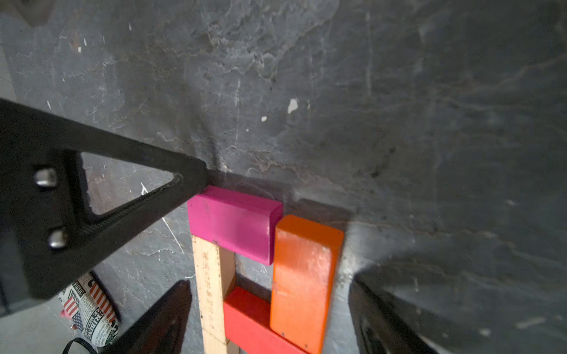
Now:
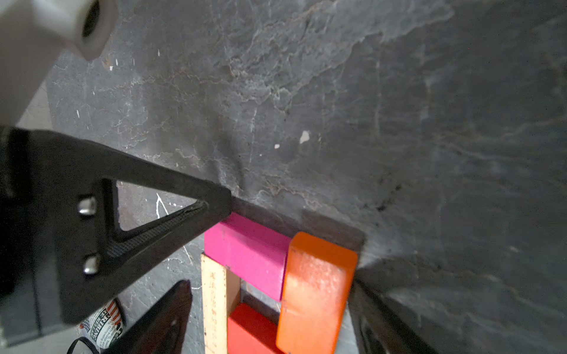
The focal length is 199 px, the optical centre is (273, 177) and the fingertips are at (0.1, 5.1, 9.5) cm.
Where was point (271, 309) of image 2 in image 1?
[267, 290]
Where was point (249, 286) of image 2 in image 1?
[243, 268]
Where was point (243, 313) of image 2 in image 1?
[239, 296]
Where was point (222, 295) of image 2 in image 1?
[216, 275]
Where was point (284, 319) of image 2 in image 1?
[275, 300]
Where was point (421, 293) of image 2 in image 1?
[418, 258]
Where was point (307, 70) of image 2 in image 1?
[292, 30]
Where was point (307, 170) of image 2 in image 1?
[296, 142]
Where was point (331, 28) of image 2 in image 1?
out of view
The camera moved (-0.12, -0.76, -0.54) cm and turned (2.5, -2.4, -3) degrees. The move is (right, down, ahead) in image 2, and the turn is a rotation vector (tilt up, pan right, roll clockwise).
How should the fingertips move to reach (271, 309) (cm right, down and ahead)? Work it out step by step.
Same point in image 1: (267, 290)
Lens distortion: small
Without the rotation = (267, 290) rotated by (-2.5, 2.4, 3) degrees = (269, 301)
Disparity in y = 301 − 309 = -8 px, too small to triangulate
Depth ≈ 12.7 cm
Right of the camera ≈ -0.1 cm
Down from the camera ≈ 7.9 cm
From the fingertips = (right, down, depth) − fingertips = (-0.1, 7.9, 12.7) − (0.1, 5.1, 9.5) = (-0.2, 2.8, 3.2) cm
If I closed now, would that point be between the fingertips? no
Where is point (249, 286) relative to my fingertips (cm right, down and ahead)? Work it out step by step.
Same point in image 1: (243, 268)
Lens distortion: small
Without the rotation = (243, 268) rotated by (-2.5, 2.4, 3) degrees = (246, 277)
Disparity in y = 277 − 286 = -9 px, too small to triangulate
Depth ≈ 13.5 cm
Right of the camera ≈ -1.6 cm
Down from the camera ≈ 6.9 cm
From the fingertips = (right, down, depth) − fingertips = (-1.6, 6.9, 13.5) − (0.1, 5.1, 9.5) = (-1.7, 1.8, 4.0) cm
If I closed now, would that point be between the fingertips? no
